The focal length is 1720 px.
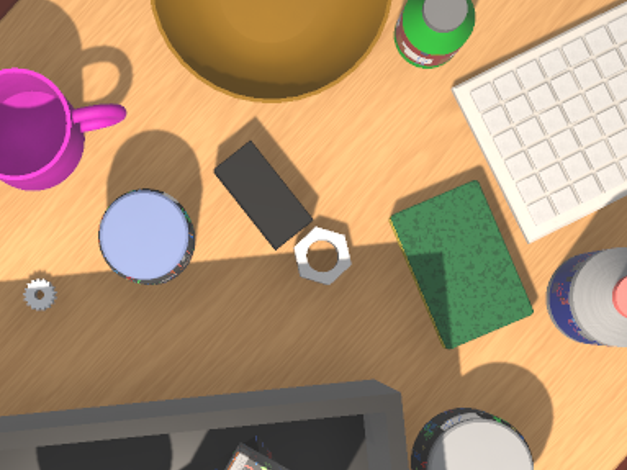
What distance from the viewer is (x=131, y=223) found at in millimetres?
1201

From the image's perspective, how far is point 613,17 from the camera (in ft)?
4.278

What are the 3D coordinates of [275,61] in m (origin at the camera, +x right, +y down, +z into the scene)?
(-0.028, -0.130, 1.297)

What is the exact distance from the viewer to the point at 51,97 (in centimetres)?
129.3

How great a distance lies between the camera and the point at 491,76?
1298 mm

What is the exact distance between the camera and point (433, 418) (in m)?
1.288

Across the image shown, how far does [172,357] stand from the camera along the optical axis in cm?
129.3

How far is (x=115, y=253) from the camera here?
1.200m

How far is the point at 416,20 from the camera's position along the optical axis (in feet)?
3.995

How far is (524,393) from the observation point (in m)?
1.303
